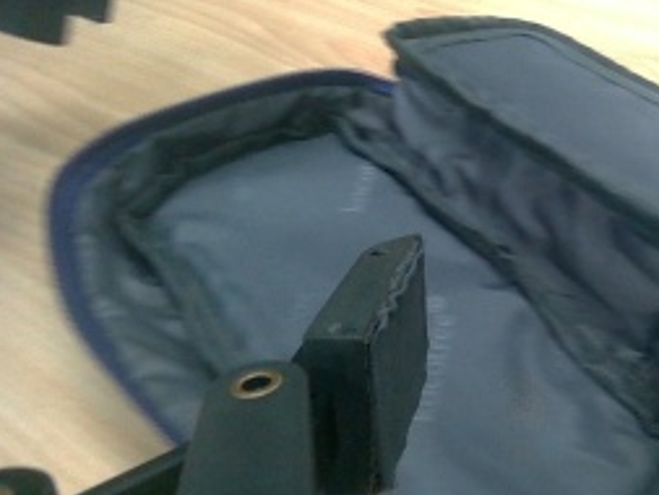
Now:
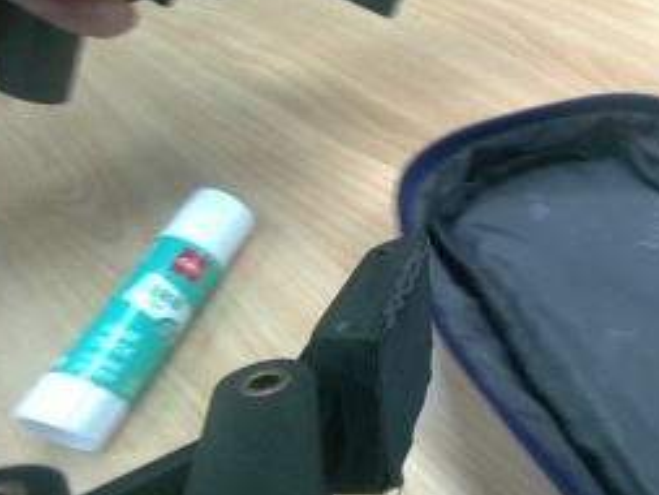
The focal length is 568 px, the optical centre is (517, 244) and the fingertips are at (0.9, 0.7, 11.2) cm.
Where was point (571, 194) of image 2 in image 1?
[279, 172]
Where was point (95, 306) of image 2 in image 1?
out of view
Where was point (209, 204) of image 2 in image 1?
out of view
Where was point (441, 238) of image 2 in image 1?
[127, 233]
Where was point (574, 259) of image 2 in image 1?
[273, 234]
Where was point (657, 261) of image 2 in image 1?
[359, 224]
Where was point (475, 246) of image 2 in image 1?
[169, 236]
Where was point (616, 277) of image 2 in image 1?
[314, 245]
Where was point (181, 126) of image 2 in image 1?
out of view
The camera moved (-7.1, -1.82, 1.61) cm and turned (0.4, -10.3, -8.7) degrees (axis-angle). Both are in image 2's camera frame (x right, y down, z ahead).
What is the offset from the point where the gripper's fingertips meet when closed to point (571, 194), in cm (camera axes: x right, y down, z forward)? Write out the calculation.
In image 1: (279, 172)
Lens distortion: small
Without the rotation = (279, 172) rotated by (-0.4, 10.3, 8.7) degrees = (404, 154)
Parallax in x = 404 - 571 = -167 px
Pixels from centre = 404 - 517 = -113 px
Depth = (focal length × move right - pixels from centre × move ahead) / parallax = (568 × (-7.1) - (-113) × 1.61) / (-167) = (-4032.8 - (-181.93)) / (-167) = -3850.87 / (-167) = 23.1 cm
Right of the camera = (x - centre x) × depth / focal length = (571 - 517) × 23.1 / 568 = 2.2 cm
Down from the camera = (y - centre y) × depth / focal length = (194 - 244) × 23.1 / 568 = -2.0 cm
Offset = (right, down, depth) - fingertips = (2.2, -2.0, 23.1) - (0.9, 0.7, 11.2) = (1.3, -2.7, 11.9) cm
Between the fingers? no
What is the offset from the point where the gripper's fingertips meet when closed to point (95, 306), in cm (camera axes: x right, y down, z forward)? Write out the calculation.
In image 1: out of view, so can't triangulate
Depth by eye ≈ 21.7 cm
Right of the camera ≈ -16.3 cm
Down from the camera ≈ 2.4 cm
Offset = (right, down, depth) - fingertips = (-16.3, 2.4, 21.7) - (0.9, 0.7, 11.2) = (-17.2, 1.7, 10.5) cm
Between the fingers? no
